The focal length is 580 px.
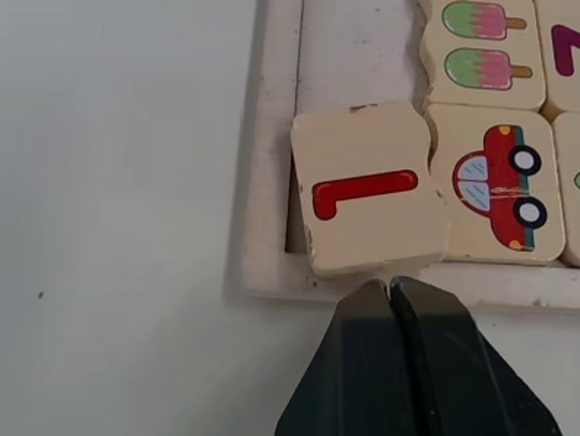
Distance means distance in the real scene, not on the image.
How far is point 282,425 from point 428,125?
3.13 inches

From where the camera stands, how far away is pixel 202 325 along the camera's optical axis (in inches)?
4.28

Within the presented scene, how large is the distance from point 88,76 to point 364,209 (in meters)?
0.07

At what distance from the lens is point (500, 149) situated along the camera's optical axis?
4.70 inches

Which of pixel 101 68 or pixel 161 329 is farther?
pixel 101 68

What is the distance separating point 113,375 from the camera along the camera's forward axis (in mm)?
105

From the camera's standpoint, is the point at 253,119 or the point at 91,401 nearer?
the point at 91,401

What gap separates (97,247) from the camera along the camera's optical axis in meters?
0.12

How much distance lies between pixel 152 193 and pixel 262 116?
0.03m

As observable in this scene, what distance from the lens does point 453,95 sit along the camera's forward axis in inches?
4.92

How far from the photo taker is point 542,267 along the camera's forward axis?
0.11 m

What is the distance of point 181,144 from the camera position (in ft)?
0.41

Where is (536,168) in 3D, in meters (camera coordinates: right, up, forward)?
(0.052, 0.010, 0.118)

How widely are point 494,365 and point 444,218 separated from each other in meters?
0.04

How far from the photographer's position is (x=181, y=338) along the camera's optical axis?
0.11 meters

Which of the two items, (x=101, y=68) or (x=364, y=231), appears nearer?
(x=364, y=231)

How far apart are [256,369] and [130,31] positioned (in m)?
0.08

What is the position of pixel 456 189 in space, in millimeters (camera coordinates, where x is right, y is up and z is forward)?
(34, 6, 116)

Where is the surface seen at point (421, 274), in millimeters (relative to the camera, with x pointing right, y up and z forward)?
(26, -11, 111)

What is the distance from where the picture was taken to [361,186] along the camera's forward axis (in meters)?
0.11

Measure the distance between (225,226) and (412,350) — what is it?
5.2 cm
